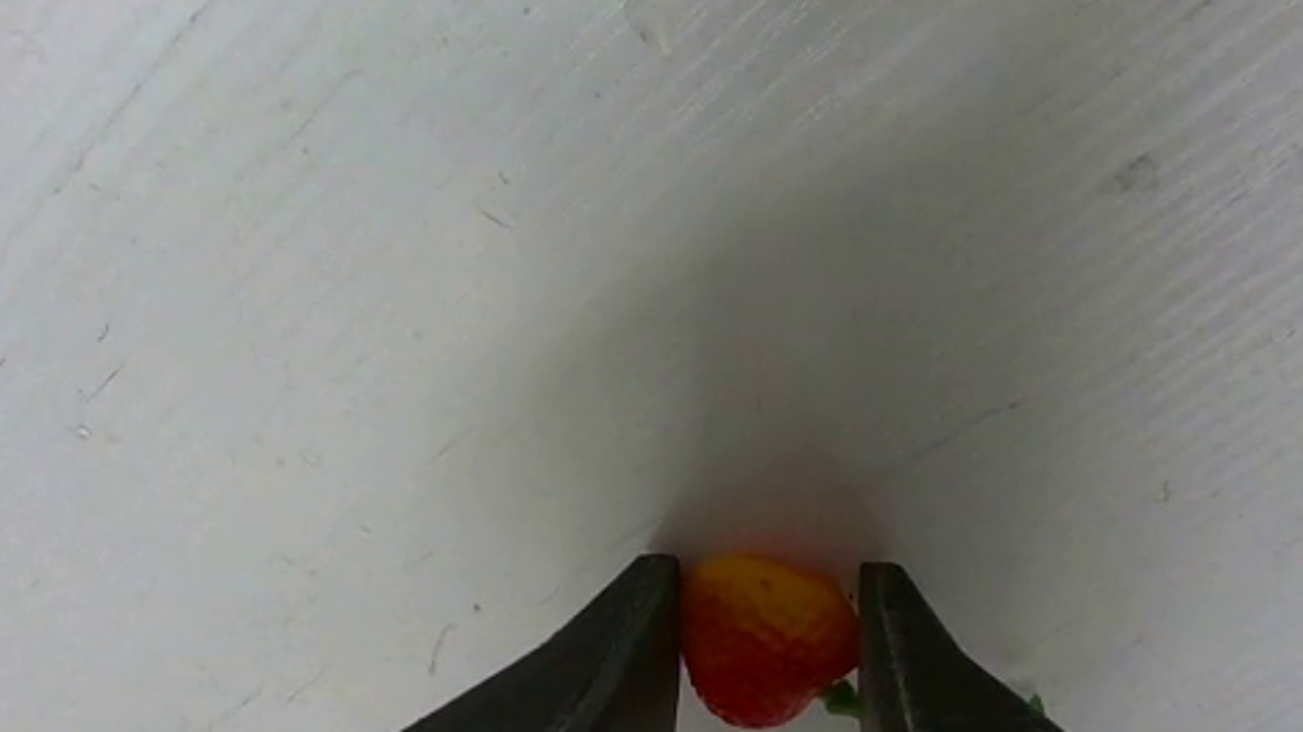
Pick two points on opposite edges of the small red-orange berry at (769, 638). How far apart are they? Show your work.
True size: about 2.3 cm
Opposite edges: (769, 555), (769, 727)
Apparent size = 727 - 555 = 172 px
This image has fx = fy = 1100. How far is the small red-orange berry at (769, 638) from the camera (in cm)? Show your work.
Depth = focal length * true size / apparent size = 1100 * 2.3 / 172 = 14.7 cm
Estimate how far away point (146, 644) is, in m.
0.157
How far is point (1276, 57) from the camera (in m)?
0.113
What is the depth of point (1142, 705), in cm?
16.3
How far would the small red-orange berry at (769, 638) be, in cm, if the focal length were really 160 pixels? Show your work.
Depth = focal length * true size / apparent size = 160 * 2.3 / 172 = 2.1 cm
